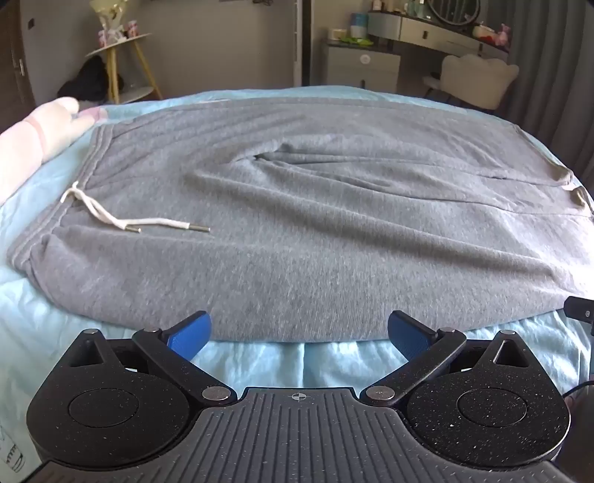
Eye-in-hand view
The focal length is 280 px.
**Question:** How far back from the lens is the grey sweatpants @ <316, 208>, in cm?
**Answer:** 25.0

**Question:** Estimate depth: the light blue bedsheet @ <260, 357>. [cm]
**Answer:** 17.4

**Question:** Range to the ribbed waistband @ <82, 179>, in cm?
**Answer:** 31.5

**Question:** What's the camera's distance to the small yellow-legged side table @ <123, 67>, in cm?
**Answer:** 147.9

**Question:** Guess how far the crotch @ <267, 156> is from the lens. [cm]
**Answer:** 31.7

